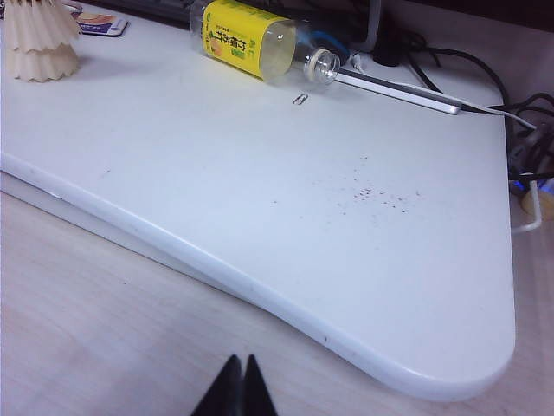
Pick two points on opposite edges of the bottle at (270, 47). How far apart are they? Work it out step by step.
Real span ~ 17.2 cm
Edges: (190, 19), (337, 70)
Span in pixels = sqrt((337 - 190)**2 + (70 - 19)**2) = 156 px
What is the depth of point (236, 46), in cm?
40.1
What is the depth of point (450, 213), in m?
0.274
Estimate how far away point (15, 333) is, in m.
0.225
